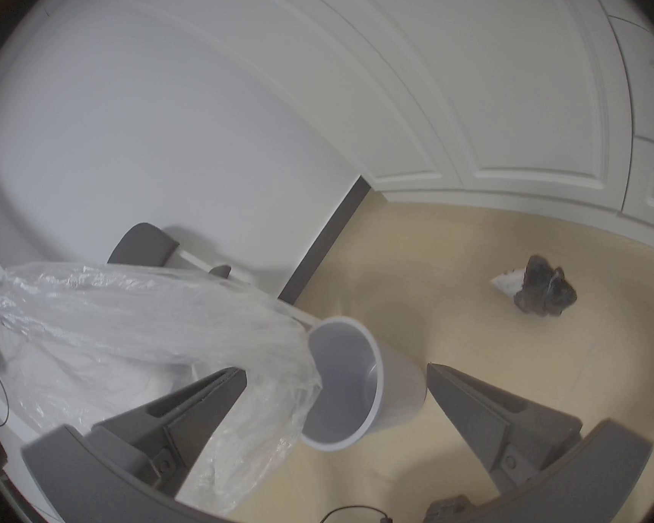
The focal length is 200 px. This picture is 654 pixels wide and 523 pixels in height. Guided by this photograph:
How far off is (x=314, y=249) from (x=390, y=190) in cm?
45.1

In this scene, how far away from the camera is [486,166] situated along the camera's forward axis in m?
0.347

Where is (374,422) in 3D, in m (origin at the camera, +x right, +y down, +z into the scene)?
(0.060, 0.205, 0.199)

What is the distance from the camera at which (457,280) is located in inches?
17.48

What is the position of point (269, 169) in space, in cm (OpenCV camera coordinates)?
(-25.0, -39.9, 79.1)

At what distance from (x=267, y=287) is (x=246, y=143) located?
651 mm

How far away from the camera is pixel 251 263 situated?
0.859 m

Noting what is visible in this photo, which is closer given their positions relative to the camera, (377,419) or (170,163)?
(377,419)

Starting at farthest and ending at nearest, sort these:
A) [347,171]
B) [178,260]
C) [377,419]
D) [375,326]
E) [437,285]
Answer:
[347,171], [178,260], [375,326], [437,285], [377,419]

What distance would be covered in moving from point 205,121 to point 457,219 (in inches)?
39.17

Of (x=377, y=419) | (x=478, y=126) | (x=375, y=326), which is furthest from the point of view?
(x=375, y=326)

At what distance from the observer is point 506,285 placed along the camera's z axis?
0.312 metres

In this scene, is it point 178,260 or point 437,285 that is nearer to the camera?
point 437,285

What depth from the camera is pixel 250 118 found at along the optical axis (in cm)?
69.3

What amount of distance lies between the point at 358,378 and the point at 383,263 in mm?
393

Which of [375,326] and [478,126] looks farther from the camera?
[375,326]

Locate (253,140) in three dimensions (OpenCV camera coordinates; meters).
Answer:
(-0.312, -0.512, 0.725)

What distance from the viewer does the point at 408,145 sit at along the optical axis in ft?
1.506

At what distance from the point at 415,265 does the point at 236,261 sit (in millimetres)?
721

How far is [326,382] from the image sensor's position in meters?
0.402

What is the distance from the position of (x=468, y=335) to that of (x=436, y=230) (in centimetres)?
34.7

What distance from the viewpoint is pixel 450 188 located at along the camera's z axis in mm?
498

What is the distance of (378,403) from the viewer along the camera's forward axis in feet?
0.668
